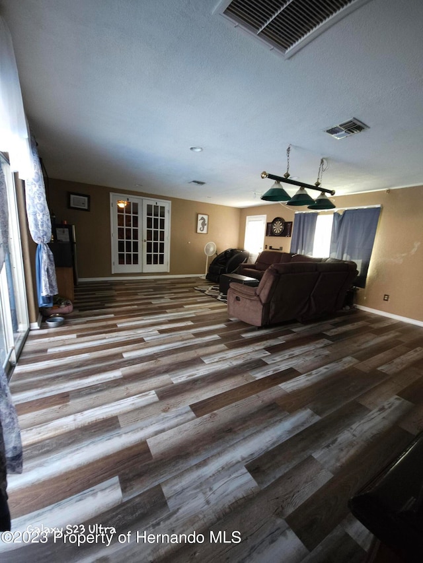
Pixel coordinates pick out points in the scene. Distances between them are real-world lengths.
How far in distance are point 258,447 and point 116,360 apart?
159 centimetres

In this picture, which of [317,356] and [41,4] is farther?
[317,356]

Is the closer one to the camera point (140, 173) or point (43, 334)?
point (43, 334)

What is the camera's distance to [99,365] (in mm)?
2211

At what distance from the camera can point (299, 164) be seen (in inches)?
135

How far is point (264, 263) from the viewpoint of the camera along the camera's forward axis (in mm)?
6398

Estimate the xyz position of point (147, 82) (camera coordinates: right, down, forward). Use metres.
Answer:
(-0.51, -1.59, 1.76)

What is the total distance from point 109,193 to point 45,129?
10.8ft

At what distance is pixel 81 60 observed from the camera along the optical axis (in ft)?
5.10

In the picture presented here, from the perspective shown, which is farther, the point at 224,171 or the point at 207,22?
the point at 224,171

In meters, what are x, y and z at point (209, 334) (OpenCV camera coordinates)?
(-0.02, 0.74, 3.03)

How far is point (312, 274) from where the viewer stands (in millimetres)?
3467

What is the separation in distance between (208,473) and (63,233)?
188 inches

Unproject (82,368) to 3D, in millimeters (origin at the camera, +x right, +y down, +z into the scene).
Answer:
(-1250, 848, 2145)

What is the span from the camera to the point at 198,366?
2.26 m

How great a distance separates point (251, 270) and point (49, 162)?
4.92 metres

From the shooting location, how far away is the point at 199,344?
2.73m

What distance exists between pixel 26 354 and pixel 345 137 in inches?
164

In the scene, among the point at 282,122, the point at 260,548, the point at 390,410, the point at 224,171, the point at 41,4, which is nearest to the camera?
the point at 260,548

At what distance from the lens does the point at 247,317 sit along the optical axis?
11.2ft

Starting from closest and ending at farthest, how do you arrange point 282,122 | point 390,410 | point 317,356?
point 390,410 < point 282,122 < point 317,356

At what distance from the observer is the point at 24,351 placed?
2.39 m

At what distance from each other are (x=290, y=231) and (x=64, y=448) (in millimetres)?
6288
